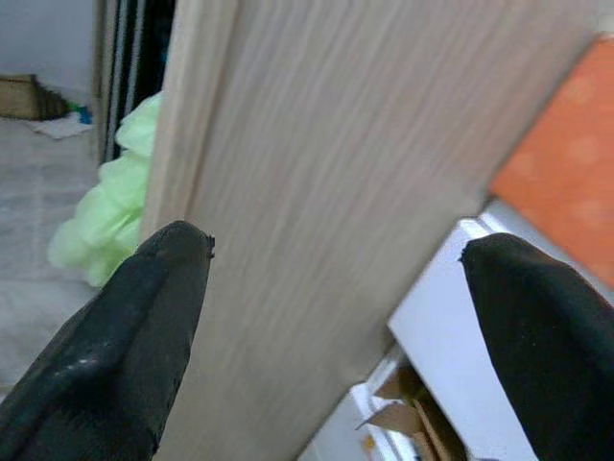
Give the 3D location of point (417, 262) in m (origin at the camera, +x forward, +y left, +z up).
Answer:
(0.384, -0.107, -0.035)

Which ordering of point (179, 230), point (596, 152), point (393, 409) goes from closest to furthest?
point (179, 230), point (596, 152), point (393, 409)

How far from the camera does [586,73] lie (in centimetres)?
29.0

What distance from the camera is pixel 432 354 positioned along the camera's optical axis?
389mm

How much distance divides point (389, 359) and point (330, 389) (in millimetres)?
85

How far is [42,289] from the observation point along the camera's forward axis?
0.968 metres

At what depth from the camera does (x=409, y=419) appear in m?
0.458

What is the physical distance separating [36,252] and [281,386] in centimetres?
94.1

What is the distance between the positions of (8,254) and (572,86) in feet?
4.047

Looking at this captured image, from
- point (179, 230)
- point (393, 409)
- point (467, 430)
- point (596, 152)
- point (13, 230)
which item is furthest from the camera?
point (13, 230)

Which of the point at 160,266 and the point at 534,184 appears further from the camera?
the point at 534,184

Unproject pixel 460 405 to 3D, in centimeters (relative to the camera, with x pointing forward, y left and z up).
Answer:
(36.0, -14.0, -16.5)

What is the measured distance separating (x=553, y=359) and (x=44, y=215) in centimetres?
139.1

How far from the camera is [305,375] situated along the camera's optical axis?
0.448 metres

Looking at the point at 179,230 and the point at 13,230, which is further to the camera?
the point at 13,230

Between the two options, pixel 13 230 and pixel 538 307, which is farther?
pixel 13 230

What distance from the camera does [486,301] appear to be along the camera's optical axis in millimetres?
89

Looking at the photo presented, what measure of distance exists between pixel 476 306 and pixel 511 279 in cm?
1.9

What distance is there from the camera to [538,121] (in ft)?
1.037

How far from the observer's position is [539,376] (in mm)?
70

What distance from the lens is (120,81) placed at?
90.7 centimetres

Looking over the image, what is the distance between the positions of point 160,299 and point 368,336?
40.4 centimetres

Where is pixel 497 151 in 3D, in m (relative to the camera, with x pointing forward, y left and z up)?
(0.318, -0.154, 0.062)
